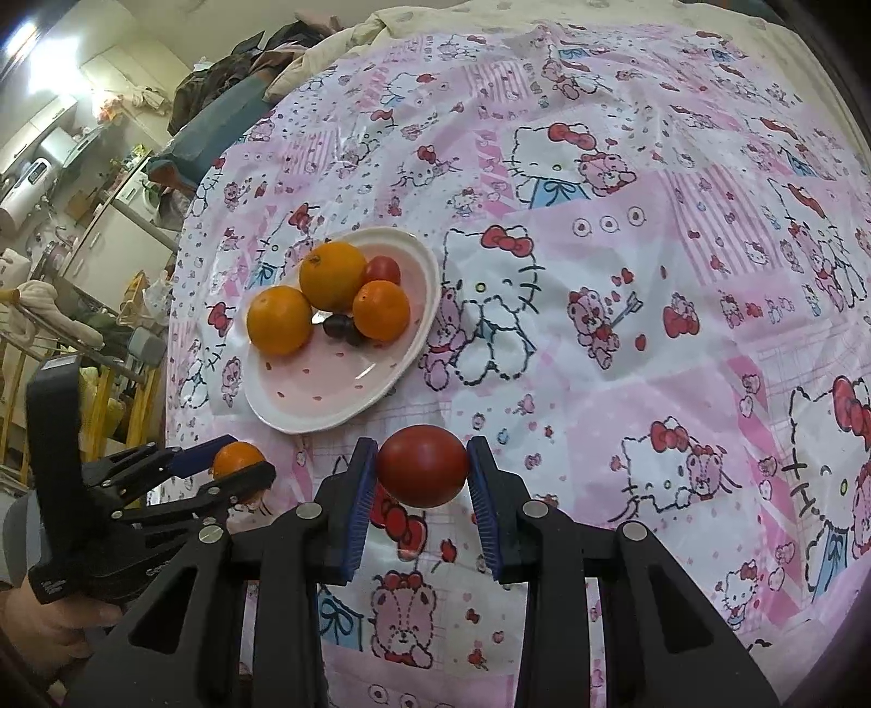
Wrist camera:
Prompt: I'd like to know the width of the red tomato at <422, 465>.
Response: ~1.2 inches

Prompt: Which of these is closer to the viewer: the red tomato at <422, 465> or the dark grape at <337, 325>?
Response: the red tomato

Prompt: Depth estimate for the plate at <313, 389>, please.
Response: ~10.6 inches

